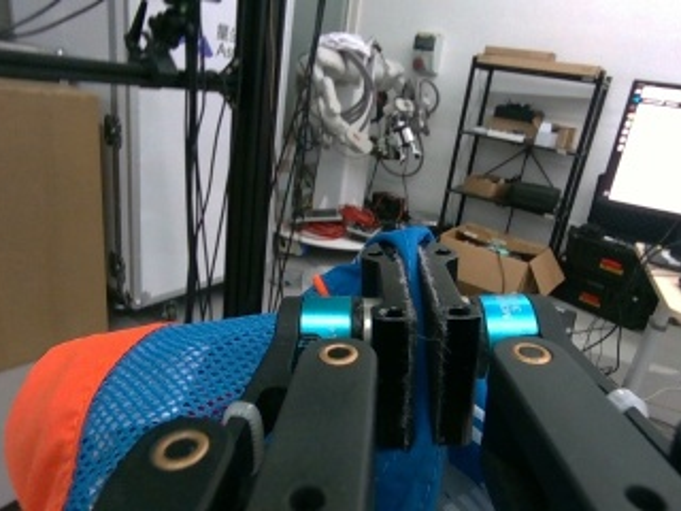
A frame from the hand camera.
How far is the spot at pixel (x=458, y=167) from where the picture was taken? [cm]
~320.8 centimeters

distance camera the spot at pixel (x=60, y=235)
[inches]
~60.2 inches

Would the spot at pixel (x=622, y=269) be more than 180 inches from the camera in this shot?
no

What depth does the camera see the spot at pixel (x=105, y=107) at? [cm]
~156.9 centimeters

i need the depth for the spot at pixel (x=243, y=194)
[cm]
~115.9 centimeters

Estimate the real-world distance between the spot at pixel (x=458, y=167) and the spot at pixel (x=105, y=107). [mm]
~2304 millimeters

